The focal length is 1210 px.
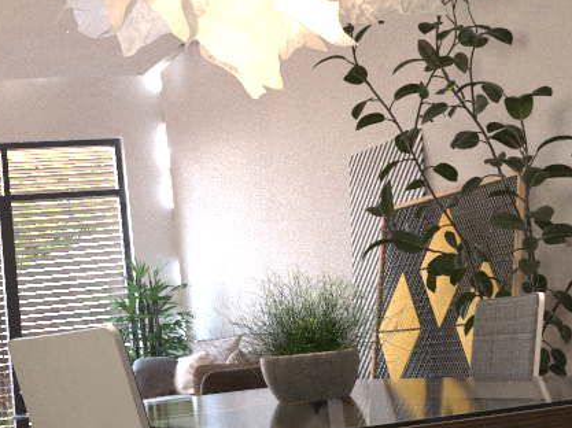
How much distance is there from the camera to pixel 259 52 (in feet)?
9.38

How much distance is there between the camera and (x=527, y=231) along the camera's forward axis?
5591 mm

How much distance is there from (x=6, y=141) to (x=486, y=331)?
8179 mm

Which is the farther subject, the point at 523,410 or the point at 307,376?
the point at 307,376

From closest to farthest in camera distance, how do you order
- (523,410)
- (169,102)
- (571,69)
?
(523,410)
(571,69)
(169,102)

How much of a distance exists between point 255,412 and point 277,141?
22.3 ft

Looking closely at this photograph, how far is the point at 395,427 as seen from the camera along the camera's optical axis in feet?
6.51

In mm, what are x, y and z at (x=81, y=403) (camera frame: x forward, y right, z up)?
(2217, -375, -348)

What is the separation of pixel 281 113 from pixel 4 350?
369cm

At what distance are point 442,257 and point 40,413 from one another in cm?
423

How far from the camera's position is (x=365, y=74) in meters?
6.32

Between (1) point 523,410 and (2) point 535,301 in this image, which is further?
(2) point 535,301

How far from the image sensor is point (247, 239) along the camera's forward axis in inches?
394

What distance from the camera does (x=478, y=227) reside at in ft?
22.0

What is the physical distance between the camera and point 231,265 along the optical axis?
1038 cm

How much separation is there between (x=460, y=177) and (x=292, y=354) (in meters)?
4.34

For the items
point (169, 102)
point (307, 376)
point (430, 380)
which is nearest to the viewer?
point (307, 376)

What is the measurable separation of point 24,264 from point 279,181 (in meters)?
3.08

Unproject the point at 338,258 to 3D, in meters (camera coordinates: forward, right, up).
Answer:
(8.53, 0.36, -0.31)

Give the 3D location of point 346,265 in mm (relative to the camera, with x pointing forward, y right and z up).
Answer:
(8421, 407, -350)

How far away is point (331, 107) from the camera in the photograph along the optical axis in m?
8.48

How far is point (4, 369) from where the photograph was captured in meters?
11.0

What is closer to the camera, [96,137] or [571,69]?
[571,69]
